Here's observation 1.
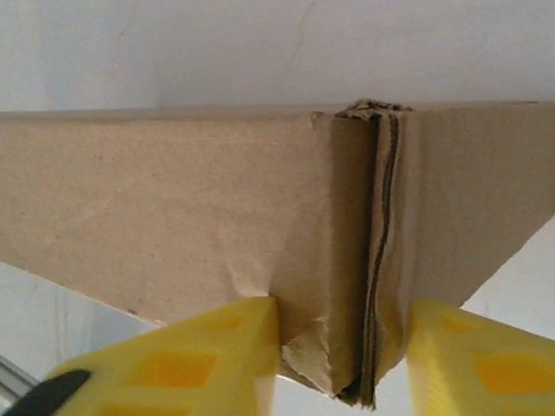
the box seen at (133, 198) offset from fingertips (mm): left by 50, up by 10, forward by 28
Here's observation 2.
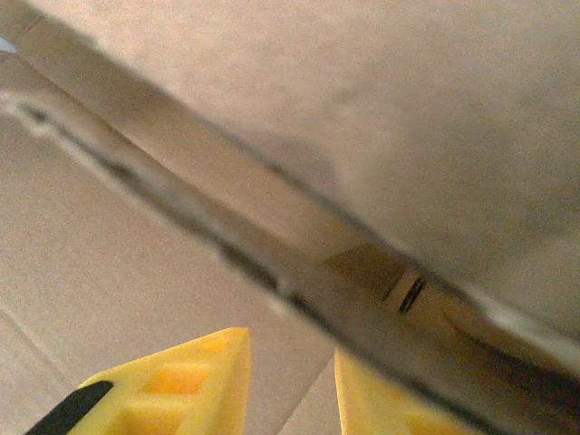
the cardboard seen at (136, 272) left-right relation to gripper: left
